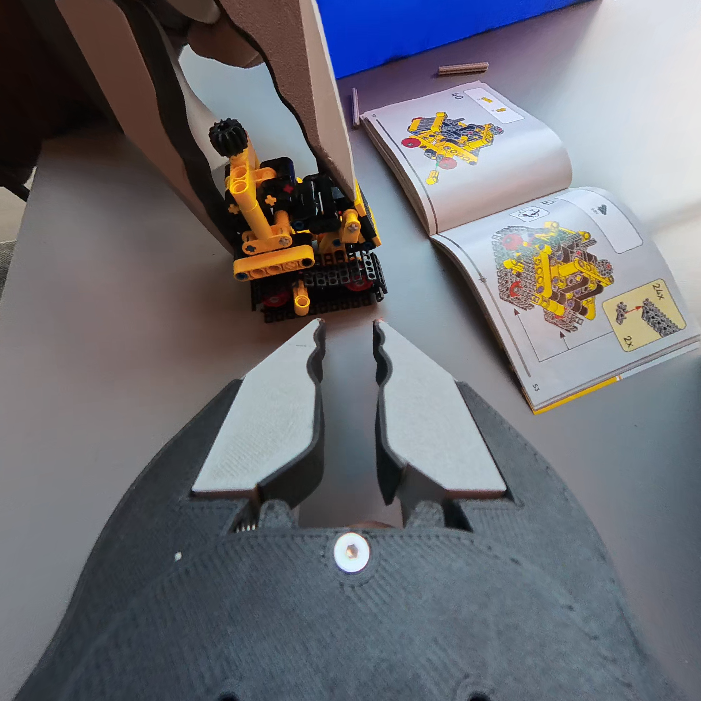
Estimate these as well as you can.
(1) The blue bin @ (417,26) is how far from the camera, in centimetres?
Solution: 22.7cm
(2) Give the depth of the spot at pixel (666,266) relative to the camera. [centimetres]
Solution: 15.9cm
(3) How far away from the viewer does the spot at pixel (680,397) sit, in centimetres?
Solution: 14.9cm
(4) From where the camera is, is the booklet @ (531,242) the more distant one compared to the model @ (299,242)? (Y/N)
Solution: Y
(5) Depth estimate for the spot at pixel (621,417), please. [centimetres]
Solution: 14.7cm
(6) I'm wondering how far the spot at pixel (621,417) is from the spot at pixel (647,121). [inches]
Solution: 8.8in
